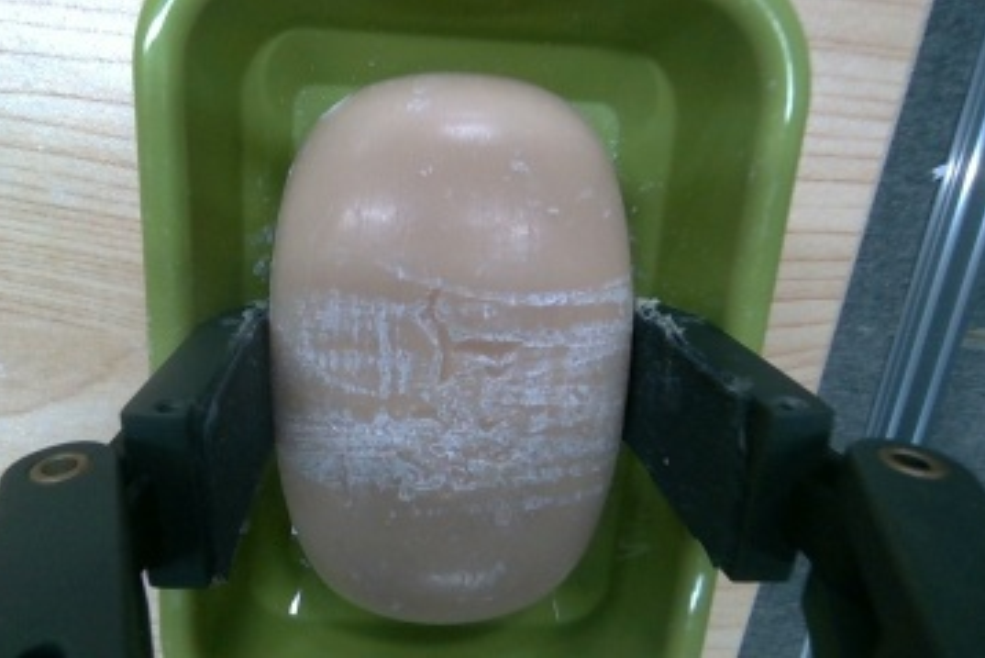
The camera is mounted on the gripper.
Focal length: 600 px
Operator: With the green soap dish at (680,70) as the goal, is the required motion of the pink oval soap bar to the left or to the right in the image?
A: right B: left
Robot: A
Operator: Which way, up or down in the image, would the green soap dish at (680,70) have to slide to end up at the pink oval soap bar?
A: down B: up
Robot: A
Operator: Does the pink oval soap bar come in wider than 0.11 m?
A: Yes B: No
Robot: B
